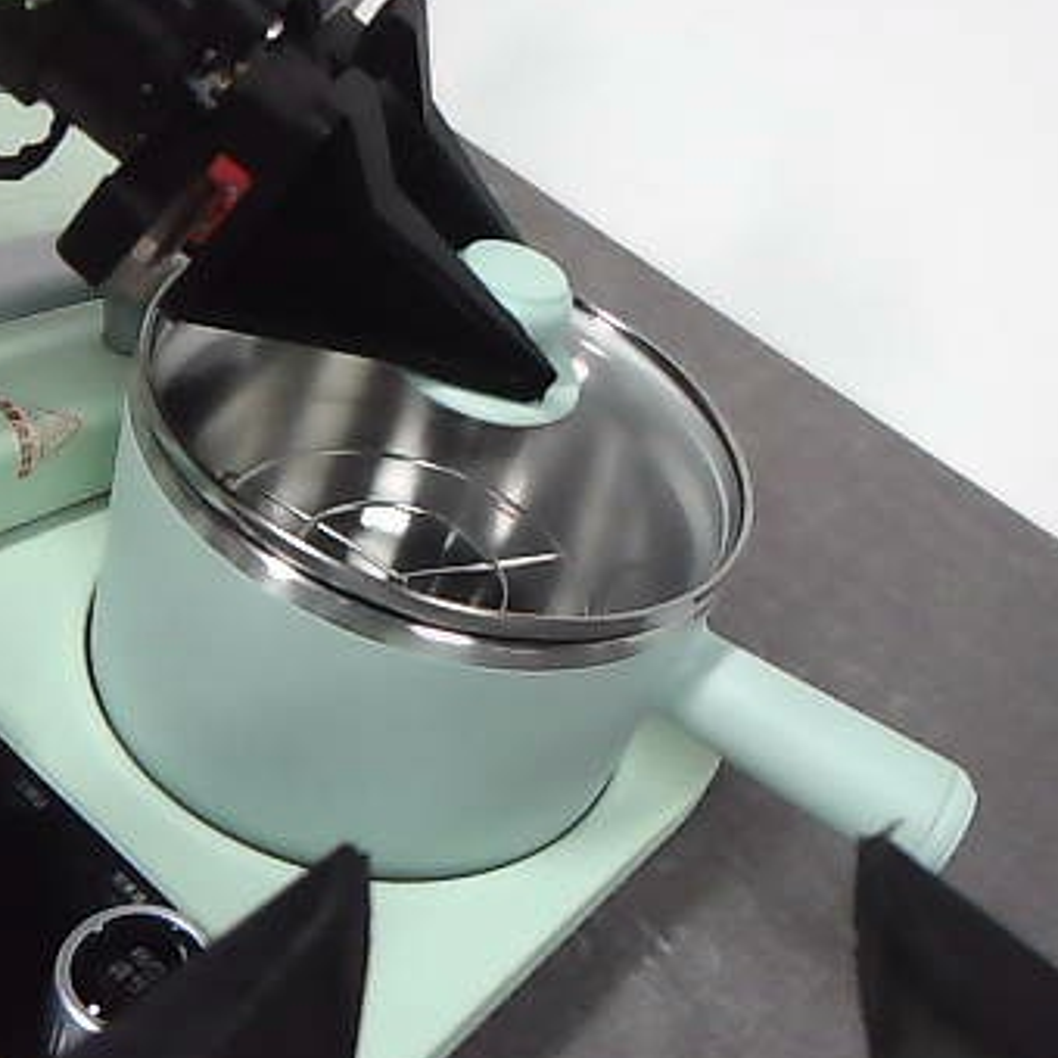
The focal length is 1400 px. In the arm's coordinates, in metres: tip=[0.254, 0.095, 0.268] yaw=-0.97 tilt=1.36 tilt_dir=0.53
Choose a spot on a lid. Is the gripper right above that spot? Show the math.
Lid: at (580, 511)
Going straight down, the gripper lands: below the picture
Offset right in the picture: about 0.032 m
Offset up in the picture: about 0.251 m
Picture right, in the arm's axes = (cos(yaw), sin(yaw)) = (cos(-0.97), sin(-0.97)) = (0.565, -0.825)
Picture up, in the arm's axes = (-sin(yaw), cos(yaw)) = (0.825, 0.565)
Move = offset right * picture right + offset up * picture up = 0.032 * (0.565, -0.825) + 0.251 * (0.825, 0.565) = (0.225, 0.115) m
Target = tip + move = (0.254, 0.095) + (0.225, 0.115) = (0.479, 0.210) m
Length of the move = sqrt(0.225^2 + 0.115^2) = 0.253 m
Lined up (within 0.02 m)? 0.253 >= 0.02, so no
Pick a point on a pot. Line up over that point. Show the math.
Pot: at (402, 602)
Going straight down, the gripper lands: below the picture
Offset right in the picture: about -0.015 m
Offset up in the picture: about 0.151 m
Picture right, in the arm's axes = (cos(yaw), sin(yaw)) = (cos(-0.97), sin(-0.97)) = (0.565, -0.825)
Picture up, in the arm's axes = (-sin(yaw), cos(yaw)) = (0.825, 0.565)
Move = offset right * picture right + offset up * picture up = -0.015 * (0.565, -0.825) + 0.151 * (0.825, 0.565) = (0.116, 0.098) m
Target = tip + move = (0.254, 0.095) + (0.116, 0.098) = (0.370, 0.193) m
Length of the move = sqrt(0.116^2 + 0.098^2) = 0.152 m
Lined up before moving (within 0.02 m)? 0.152 >= 0.02, so no
